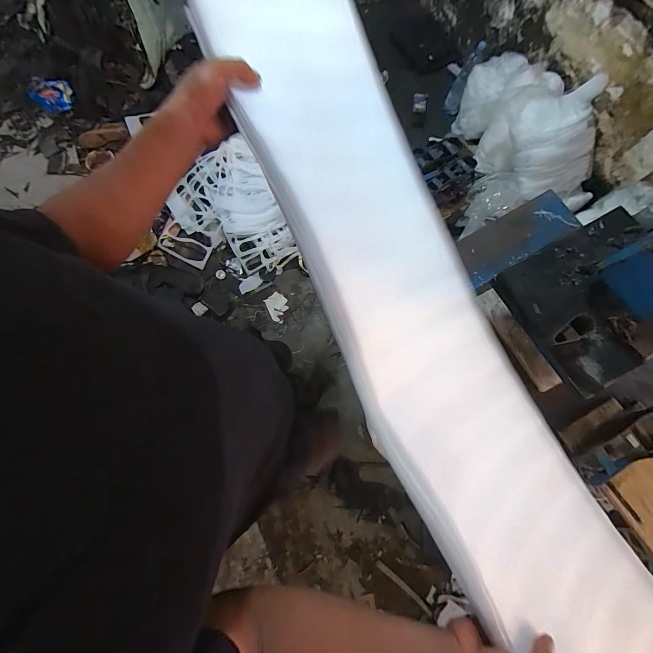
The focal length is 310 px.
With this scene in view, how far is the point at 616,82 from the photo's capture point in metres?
1.149

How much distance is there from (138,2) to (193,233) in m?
0.984

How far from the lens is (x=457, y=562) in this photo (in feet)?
1.172

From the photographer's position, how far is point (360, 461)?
1.280m

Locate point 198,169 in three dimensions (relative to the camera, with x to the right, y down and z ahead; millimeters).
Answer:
(-605, -742, 1452)

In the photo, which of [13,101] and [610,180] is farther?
[13,101]

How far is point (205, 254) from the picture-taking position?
1443 mm

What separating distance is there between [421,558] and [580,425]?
975mm

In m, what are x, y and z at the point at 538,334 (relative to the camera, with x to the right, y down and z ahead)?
(0.365, 0.014, 0.530)

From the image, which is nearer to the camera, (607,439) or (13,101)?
(607,439)

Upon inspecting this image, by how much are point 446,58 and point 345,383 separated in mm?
1910

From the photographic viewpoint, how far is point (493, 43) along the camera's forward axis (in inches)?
57.64

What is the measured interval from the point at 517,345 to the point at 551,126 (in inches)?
40.50

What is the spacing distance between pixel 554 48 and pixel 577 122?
1.391 ft

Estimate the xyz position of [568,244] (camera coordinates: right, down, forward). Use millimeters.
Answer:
(452, -152, 573)

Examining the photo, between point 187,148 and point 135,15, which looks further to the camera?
point 135,15

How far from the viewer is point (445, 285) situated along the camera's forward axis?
0.496 m

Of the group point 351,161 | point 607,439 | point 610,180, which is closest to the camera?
point 351,161

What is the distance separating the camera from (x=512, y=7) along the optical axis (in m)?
1.359

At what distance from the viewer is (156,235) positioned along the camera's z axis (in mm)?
1449

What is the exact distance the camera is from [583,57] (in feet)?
3.910

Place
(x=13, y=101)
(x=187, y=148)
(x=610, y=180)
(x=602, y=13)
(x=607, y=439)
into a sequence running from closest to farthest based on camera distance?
(x=187, y=148) → (x=607, y=439) → (x=602, y=13) → (x=610, y=180) → (x=13, y=101)

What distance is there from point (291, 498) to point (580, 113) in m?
1.832
